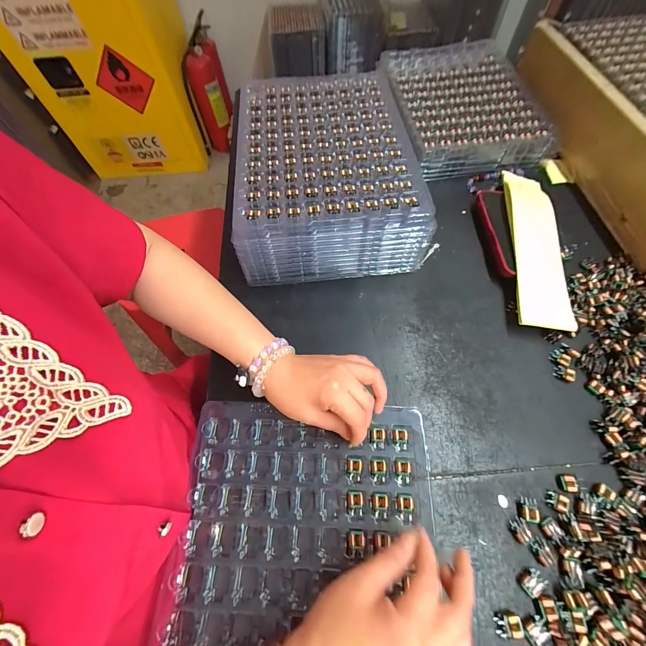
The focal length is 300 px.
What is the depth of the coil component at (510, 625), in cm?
24.7
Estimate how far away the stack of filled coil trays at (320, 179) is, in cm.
45.8
